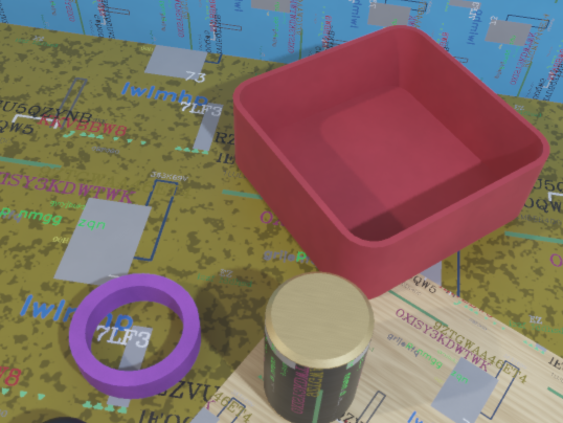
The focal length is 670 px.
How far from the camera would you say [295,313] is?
449 millimetres

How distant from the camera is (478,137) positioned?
679 mm

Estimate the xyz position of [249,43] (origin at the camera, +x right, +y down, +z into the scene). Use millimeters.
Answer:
(-43, -228, 927)

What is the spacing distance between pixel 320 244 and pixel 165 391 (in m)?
0.173

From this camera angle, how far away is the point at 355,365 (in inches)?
17.57

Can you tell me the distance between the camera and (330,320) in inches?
17.56

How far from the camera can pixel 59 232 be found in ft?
2.036

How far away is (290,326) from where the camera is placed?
1.453 feet

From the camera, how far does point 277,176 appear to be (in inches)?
23.48

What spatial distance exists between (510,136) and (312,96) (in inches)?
7.98

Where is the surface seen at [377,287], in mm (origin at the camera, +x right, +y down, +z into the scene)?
(82, 65, 573)

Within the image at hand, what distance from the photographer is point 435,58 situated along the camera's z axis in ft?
2.255
